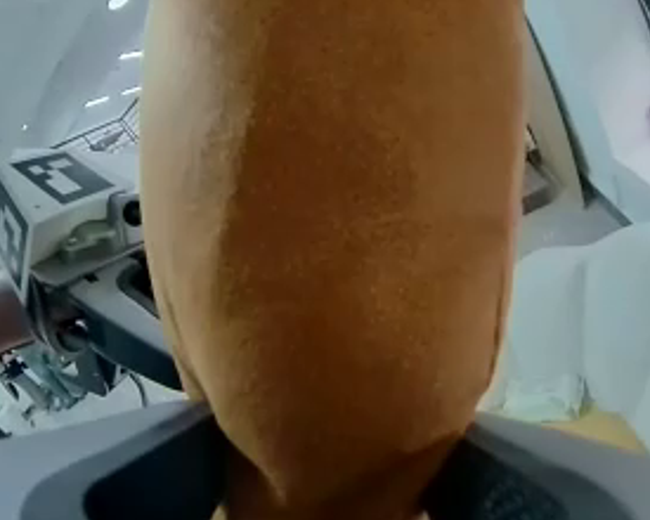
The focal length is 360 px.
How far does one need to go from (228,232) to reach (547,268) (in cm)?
87.6

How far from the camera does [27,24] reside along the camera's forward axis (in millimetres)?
1989

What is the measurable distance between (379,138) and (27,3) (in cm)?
298.1

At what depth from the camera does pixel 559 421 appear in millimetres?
678

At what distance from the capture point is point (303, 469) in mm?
72

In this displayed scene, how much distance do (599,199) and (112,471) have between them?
181.5 cm

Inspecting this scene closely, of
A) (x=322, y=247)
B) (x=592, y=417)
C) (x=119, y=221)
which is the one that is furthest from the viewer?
(x=592, y=417)

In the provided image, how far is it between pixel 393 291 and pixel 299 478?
0.048 m

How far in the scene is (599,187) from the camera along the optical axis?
1275 mm

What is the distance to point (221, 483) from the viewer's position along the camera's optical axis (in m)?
0.084

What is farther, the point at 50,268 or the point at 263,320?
the point at 50,268

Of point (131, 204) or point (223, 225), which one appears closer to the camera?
point (223, 225)

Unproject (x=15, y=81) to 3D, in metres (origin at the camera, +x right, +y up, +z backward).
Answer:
(-2.848, 1.580, -2.432)

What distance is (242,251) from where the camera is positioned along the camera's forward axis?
0.207ft

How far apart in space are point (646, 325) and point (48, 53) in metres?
3.887

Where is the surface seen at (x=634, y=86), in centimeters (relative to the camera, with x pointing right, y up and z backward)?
(93.5, 50.8, -79.8)

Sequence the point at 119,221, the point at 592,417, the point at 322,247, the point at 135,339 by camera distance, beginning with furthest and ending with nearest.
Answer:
the point at 592,417
the point at 119,221
the point at 135,339
the point at 322,247

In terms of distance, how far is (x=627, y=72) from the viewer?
782 mm

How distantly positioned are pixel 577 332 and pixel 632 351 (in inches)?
5.43

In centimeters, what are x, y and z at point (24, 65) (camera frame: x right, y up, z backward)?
(-264.6, 165.9, -232.1)

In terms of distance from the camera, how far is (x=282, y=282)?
6.3 centimetres

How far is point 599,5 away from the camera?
705 mm

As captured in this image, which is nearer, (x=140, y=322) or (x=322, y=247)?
(x=322, y=247)
